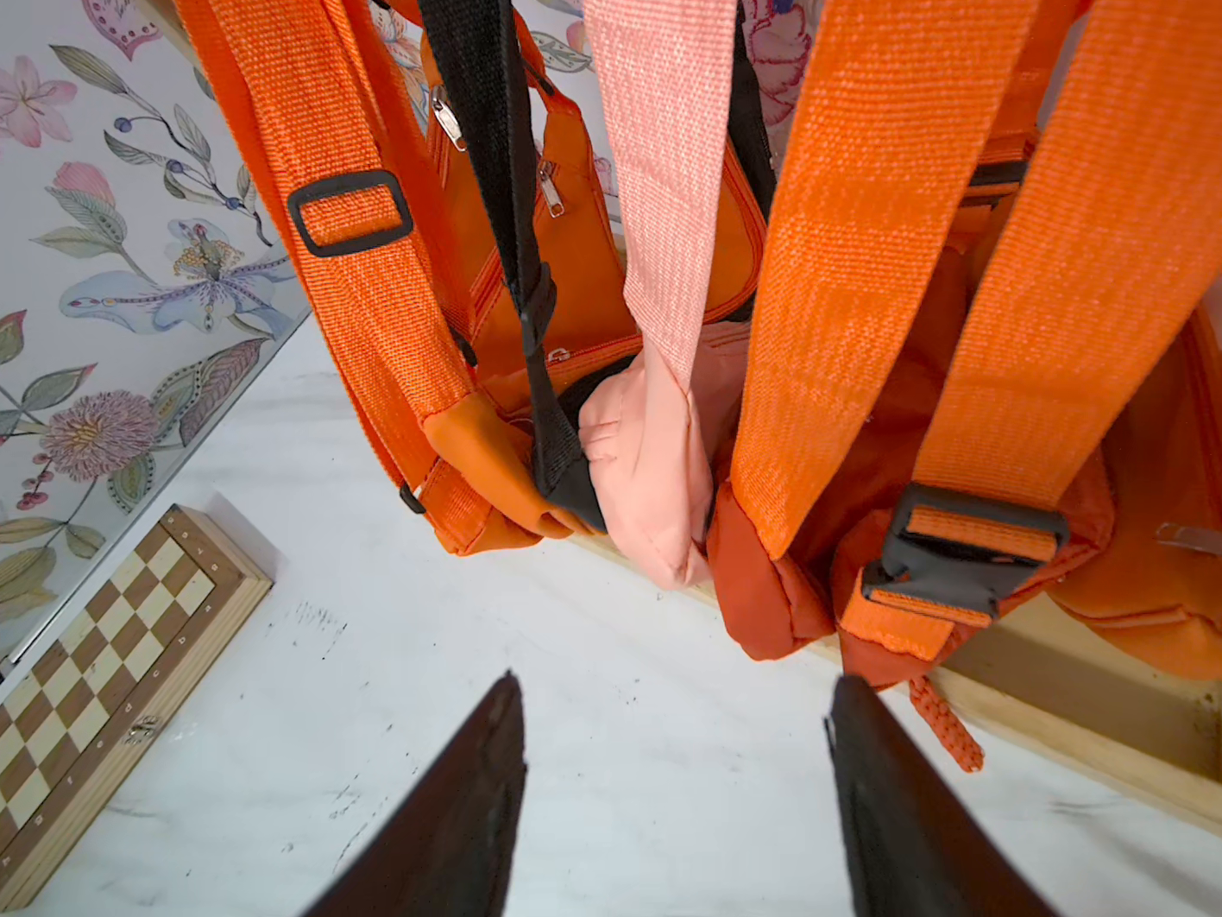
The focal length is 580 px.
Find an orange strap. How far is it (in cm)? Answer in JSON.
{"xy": [933, 0], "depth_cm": 9.2}
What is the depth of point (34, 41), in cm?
45.4
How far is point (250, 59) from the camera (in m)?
0.157
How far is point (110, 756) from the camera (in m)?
0.423
